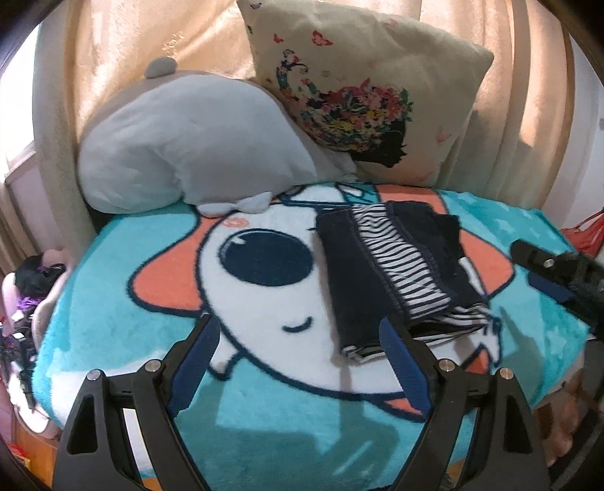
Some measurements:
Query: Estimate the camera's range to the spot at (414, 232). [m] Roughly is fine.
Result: 0.20 metres
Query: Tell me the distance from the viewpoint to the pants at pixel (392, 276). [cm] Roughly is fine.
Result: 17 centimetres
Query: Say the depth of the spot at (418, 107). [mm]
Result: 242 millimetres
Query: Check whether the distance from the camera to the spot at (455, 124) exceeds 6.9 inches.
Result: Yes
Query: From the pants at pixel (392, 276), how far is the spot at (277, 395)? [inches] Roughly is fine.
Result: 5 inches
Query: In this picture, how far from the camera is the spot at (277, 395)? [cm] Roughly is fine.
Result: 14 centimetres
